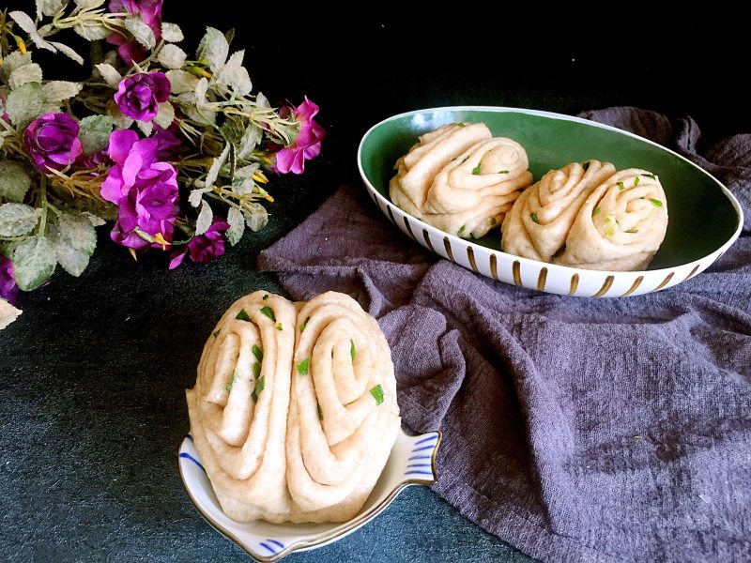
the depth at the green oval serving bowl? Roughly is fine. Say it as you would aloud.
seventy-three centimetres
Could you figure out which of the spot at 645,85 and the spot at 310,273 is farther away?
the spot at 645,85
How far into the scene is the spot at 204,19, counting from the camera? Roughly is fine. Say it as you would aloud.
sixty-nine centimetres
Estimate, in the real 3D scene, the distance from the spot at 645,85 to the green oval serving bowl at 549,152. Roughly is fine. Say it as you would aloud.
nine centimetres
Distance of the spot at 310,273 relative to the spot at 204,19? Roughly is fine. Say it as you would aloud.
eighteen centimetres
